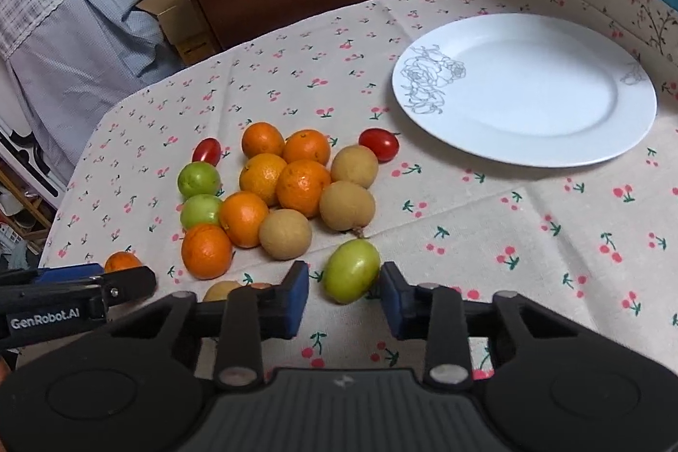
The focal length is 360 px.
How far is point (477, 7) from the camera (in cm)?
33.9
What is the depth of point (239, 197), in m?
0.198
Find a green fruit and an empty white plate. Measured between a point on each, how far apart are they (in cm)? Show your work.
Green fruit: at (352, 270), depth ≈ 16.0 cm
Empty white plate: at (631, 112), depth ≈ 17.7 cm
Difference across the image ≈ 20.4 cm
Depth difference = 17.7 - 16.0 = 1.7 cm
Distance = √(difference across the image² + depth difference²) = √(20.4² + 1.7²) = 20.5 cm
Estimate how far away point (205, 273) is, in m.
0.187
